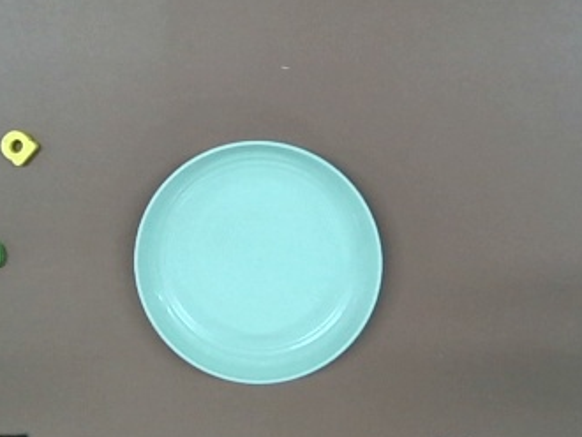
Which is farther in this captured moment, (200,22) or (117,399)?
(117,399)

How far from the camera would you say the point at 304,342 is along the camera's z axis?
574 millimetres

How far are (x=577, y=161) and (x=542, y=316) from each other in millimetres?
132

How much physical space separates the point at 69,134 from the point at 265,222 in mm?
177

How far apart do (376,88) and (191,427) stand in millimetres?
329

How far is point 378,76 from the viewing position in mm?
549

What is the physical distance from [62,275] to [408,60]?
0.338m

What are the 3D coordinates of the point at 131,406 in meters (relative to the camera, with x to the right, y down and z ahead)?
(-0.139, 0.163, 0.593)

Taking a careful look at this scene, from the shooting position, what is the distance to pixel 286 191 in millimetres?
557

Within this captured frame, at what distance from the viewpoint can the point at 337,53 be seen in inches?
21.52

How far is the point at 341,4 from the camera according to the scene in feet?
1.774

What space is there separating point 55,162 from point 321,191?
221 mm

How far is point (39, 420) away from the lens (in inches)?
23.46

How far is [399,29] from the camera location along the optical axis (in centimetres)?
54.3

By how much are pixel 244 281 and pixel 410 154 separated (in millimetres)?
172

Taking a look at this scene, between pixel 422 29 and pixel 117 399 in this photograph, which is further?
pixel 117 399

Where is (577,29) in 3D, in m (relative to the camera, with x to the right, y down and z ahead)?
(0.228, -0.151, 0.542)

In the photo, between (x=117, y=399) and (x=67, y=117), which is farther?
(x=117, y=399)

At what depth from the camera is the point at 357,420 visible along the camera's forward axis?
0.592m

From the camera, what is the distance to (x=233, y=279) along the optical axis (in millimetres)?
570

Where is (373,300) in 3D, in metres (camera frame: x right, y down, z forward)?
(0.066, 0.066, 0.555)
